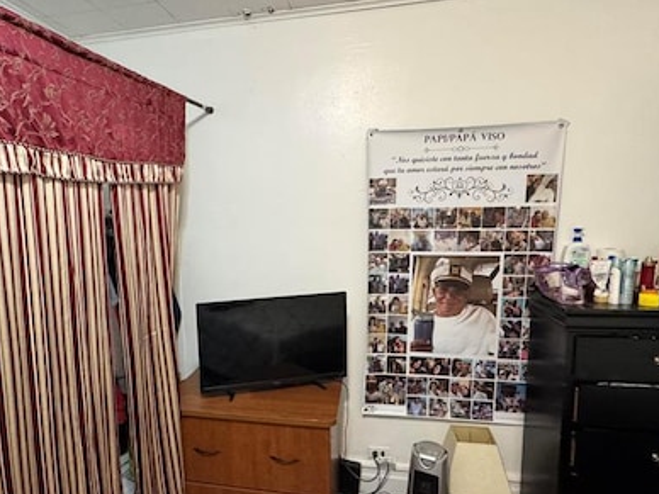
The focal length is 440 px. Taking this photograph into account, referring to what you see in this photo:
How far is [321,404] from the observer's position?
6.13ft

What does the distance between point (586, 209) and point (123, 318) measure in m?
1.99

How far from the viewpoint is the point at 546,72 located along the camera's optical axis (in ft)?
6.87

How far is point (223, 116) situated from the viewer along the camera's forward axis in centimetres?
218

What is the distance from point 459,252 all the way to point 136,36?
1925 mm

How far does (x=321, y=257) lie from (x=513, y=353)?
999 mm

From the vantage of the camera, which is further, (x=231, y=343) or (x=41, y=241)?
(x=231, y=343)

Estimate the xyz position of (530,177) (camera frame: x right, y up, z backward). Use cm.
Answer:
(86, 30, -212)

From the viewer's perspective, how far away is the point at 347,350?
220 centimetres

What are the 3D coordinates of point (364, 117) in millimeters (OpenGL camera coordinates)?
(140, 598, -2145)

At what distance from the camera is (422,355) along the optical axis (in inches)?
87.2

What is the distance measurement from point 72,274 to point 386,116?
1.54 meters

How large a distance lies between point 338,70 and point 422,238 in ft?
2.88

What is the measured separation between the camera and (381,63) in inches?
83.5

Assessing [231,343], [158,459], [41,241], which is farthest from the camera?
[231,343]

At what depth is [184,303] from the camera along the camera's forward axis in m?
2.29

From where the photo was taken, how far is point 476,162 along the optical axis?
6.96ft

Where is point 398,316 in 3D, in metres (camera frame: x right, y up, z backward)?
(0.31, -0.35, -2.20)

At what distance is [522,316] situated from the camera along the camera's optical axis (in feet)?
7.12

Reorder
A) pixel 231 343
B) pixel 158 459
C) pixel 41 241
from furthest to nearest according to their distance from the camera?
pixel 231 343
pixel 158 459
pixel 41 241

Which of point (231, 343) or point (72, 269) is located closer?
point (72, 269)

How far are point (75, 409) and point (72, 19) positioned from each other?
1.82 m

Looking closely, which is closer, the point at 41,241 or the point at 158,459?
the point at 41,241
